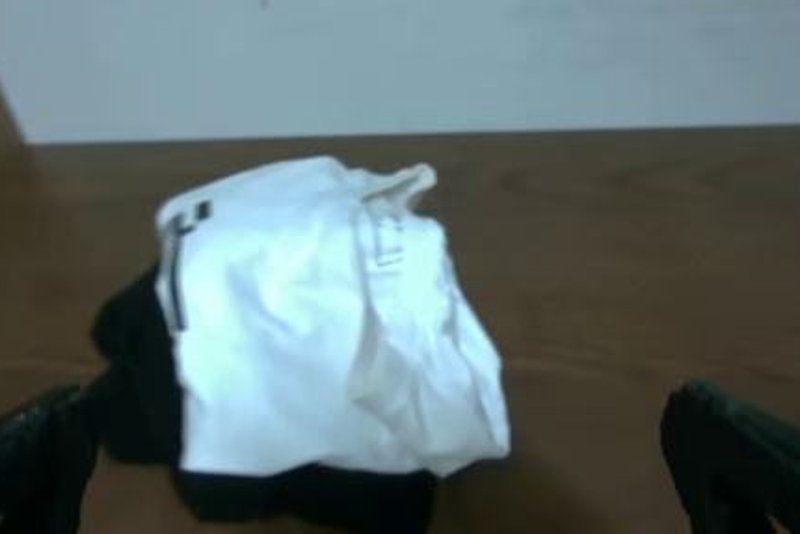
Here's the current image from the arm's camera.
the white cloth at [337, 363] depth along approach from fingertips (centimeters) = 17.6
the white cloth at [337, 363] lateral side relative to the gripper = left
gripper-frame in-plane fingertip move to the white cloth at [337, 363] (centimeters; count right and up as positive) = [-2.3, -14.5]
